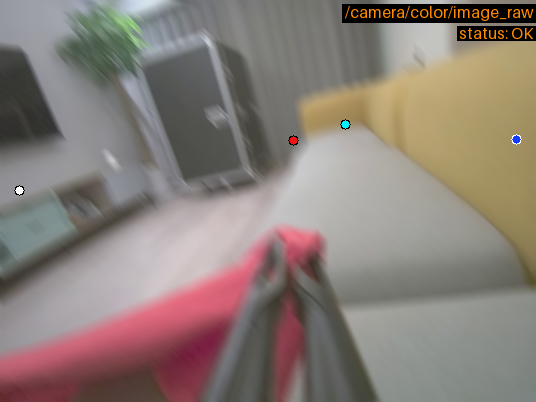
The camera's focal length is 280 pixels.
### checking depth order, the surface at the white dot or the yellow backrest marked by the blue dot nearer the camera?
The yellow backrest marked by the blue dot, it seems.

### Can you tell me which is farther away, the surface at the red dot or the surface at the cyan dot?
Looks like the surface at the red dot.

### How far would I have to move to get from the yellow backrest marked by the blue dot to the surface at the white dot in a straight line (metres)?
Around 2.88 m, point to point.

